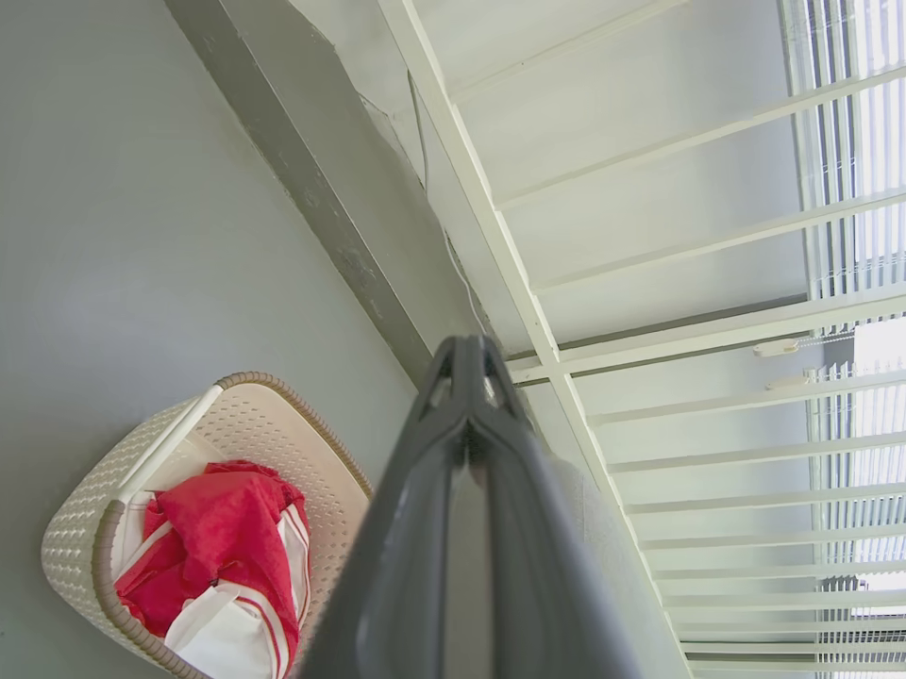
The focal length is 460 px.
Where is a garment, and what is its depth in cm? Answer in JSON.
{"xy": [213, 581], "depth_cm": 41.6}
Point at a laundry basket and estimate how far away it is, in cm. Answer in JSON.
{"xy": [247, 422], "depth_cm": 48.9}
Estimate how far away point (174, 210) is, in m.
0.54
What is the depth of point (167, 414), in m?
0.38
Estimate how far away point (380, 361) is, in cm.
85.2
